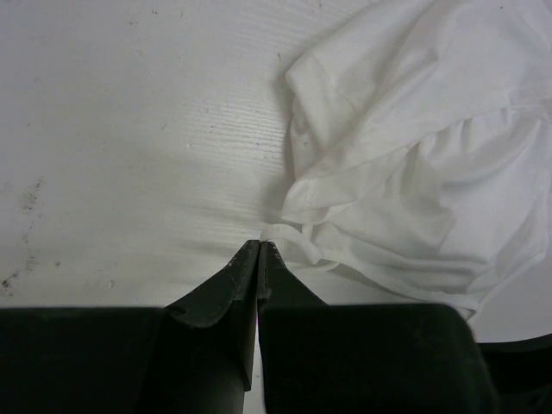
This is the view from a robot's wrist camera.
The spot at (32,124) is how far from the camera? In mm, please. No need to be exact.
183 millimeters.
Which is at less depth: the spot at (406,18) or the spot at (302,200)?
The spot at (302,200).
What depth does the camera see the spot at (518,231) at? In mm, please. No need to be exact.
314 millimeters.
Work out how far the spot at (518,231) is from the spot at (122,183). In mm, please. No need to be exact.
344 millimeters.
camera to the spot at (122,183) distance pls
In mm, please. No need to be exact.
200 millimeters.
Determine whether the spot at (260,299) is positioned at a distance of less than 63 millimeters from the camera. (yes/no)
No.
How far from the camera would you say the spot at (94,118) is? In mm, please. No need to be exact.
194 millimeters.
